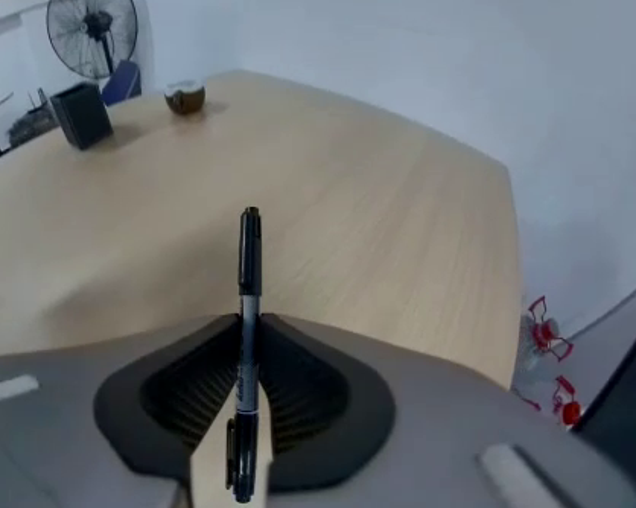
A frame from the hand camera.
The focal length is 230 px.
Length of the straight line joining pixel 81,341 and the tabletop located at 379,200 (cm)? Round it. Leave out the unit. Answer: 42
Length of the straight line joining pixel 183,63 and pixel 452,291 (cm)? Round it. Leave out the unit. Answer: 147
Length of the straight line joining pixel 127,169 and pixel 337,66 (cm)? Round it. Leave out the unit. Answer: 68
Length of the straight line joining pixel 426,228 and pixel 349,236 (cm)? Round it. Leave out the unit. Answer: 13
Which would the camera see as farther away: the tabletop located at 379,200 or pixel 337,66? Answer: pixel 337,66
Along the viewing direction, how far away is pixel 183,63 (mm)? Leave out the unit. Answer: 824
